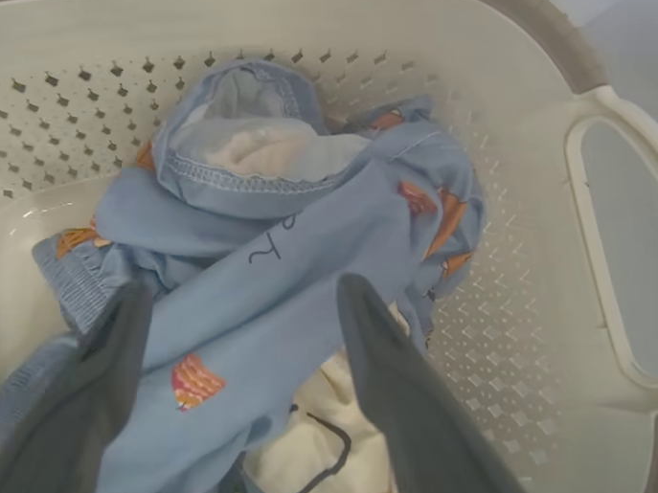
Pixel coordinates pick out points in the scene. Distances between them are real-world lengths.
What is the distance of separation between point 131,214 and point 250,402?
3.02 inches

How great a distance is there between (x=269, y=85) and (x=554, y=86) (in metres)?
0.101

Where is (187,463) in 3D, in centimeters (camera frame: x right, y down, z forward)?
(-5.1, 7.8, 17.1)

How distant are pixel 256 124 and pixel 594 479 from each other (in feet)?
0.559

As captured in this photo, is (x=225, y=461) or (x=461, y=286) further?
(x=461, y=286)

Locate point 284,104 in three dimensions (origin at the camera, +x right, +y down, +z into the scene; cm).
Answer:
(-1.7, -5.4, 17.7)

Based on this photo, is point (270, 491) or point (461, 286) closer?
point (270, 491)

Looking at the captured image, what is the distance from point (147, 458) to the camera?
0.168 metres

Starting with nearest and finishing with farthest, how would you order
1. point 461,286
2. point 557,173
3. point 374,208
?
point 374,208, point 557,173, point 461,286

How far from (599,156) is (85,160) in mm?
213

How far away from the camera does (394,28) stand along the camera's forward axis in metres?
0.176

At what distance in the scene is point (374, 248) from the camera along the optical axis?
150mm

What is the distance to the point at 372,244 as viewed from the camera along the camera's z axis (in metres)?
0.150

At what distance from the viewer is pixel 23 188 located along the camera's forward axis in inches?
8.30

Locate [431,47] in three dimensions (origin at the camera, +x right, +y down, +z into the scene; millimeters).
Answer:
(39, -77, 184)

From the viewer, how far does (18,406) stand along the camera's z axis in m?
0.202

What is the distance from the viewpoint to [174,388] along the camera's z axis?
0.157 m

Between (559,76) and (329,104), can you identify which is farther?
(329,104)

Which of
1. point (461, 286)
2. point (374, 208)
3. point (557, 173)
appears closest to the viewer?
point (374, 208)

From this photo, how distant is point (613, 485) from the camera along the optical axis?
17.5cm

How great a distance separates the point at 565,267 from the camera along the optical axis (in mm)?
193

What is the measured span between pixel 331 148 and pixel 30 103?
0.119 metres

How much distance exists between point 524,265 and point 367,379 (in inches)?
5.69
